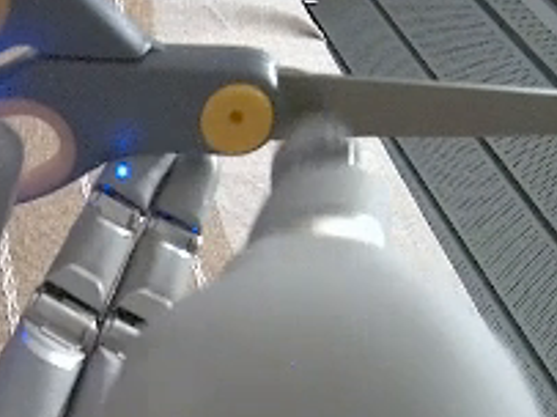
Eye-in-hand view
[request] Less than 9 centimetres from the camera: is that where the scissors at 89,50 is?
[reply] nope
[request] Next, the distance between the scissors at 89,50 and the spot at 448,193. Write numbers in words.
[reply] one hundred seventy-seven centimetres
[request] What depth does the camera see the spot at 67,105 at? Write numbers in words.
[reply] fourteen centimetres
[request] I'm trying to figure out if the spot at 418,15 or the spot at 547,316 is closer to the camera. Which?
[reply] the spot at 547,316
